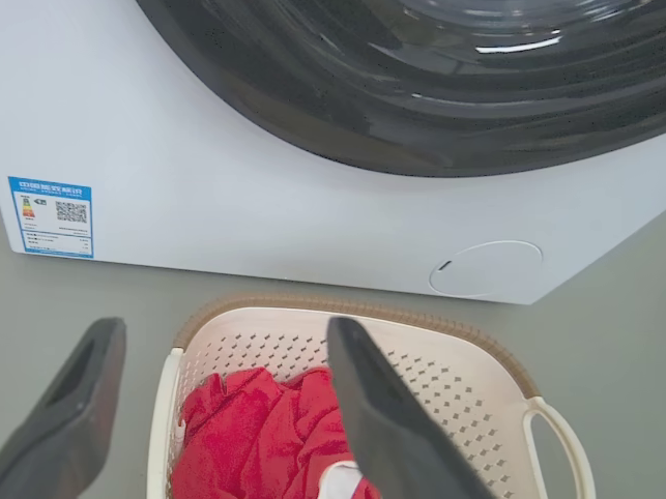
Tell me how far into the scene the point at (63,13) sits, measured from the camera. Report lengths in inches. 10.8 inches
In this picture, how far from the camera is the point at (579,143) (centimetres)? 40.1 centimetres
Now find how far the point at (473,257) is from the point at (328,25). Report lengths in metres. 0.330 metres
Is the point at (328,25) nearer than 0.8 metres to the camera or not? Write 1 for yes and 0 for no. 1
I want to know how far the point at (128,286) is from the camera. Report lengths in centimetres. 51.3 centimetres
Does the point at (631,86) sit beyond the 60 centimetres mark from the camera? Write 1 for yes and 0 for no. 0
